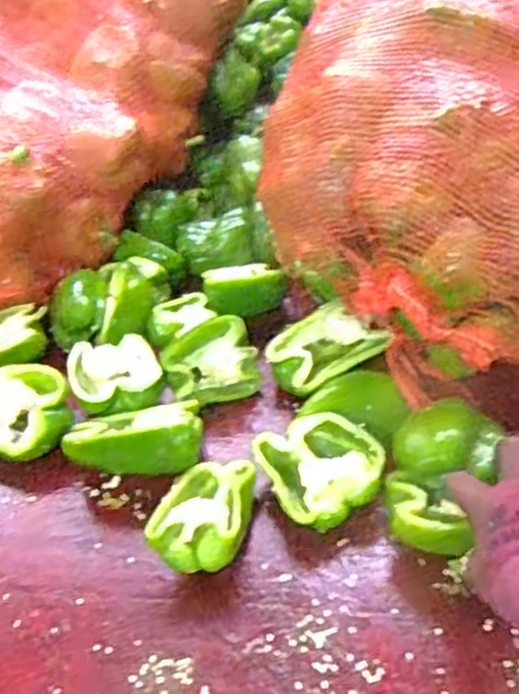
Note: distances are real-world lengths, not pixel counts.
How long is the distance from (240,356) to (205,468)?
0.469 feet

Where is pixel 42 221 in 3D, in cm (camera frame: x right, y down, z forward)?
(-23.8, -13.7, 80.5)

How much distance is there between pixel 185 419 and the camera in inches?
25.02

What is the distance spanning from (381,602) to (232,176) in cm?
55.8

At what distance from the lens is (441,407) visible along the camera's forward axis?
2.002 feet

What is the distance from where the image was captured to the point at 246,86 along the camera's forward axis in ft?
3.283

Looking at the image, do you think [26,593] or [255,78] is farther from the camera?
[255,78]

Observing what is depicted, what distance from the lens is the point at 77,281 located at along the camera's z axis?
2.672ft

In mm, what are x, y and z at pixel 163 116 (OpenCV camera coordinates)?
(-115, -275, 875)

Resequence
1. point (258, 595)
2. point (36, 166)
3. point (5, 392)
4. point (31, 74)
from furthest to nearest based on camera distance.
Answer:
point (31, 74)
point (36, 166)
point (5, 392)
point (258, 595)

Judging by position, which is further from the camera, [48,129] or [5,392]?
[48,129]

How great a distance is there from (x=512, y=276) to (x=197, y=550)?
13.09 inches

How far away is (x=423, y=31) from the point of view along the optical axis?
2.129 feet

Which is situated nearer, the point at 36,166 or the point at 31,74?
the point at 36,166

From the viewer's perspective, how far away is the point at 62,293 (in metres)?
0.807

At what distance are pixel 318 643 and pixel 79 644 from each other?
177 mm

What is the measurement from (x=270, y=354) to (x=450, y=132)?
0.866 ft

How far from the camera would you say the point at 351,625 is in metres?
0.538

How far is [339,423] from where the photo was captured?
0.630m

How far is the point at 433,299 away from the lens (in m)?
0.619

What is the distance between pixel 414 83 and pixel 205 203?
38.1 cm

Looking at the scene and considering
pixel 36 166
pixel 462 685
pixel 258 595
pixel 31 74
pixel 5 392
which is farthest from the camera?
pixel 31 74

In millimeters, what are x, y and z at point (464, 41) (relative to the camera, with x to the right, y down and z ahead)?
(177, -264, 632)
